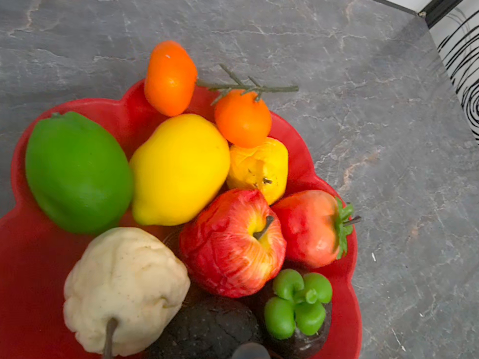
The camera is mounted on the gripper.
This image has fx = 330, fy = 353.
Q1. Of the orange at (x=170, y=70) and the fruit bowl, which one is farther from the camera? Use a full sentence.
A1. Comparing the fruit bowl with the orange at (x=170, y=70), the object at greater depth is the orange.

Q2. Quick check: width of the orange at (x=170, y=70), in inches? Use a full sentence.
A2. To fit around the orange at (x=170, y=70), the fingers should spread 1.2 in.

